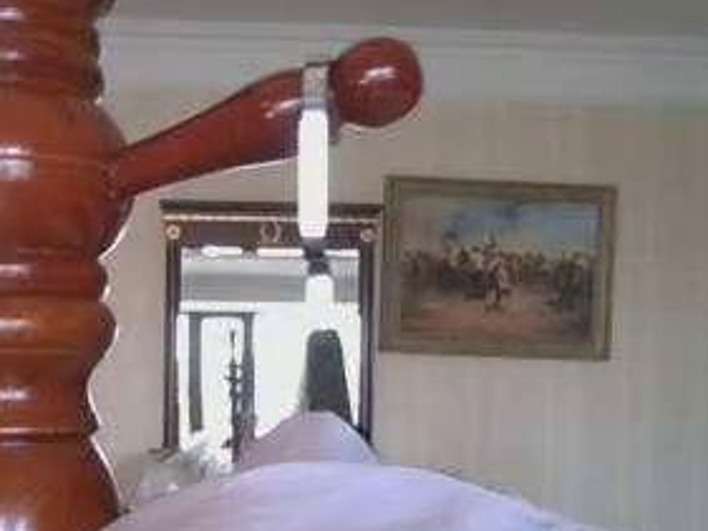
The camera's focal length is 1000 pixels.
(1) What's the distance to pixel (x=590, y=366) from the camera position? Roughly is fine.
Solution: 357 cm
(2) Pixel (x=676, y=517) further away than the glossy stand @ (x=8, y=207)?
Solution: yes
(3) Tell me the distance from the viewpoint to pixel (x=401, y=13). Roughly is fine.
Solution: 346 cm
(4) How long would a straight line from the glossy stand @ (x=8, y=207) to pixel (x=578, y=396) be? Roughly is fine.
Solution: 337 cm
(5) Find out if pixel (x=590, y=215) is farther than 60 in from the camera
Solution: yes
